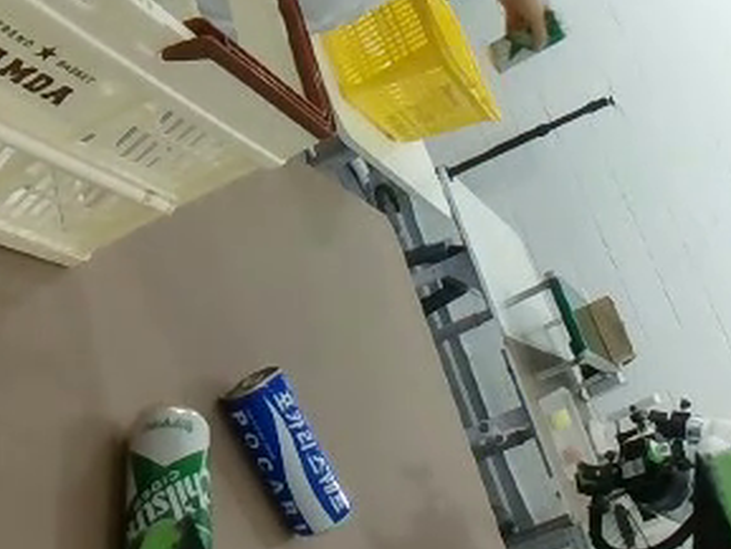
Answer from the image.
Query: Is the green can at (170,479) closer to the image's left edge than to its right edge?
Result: Yes
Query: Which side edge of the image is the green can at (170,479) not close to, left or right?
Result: Right
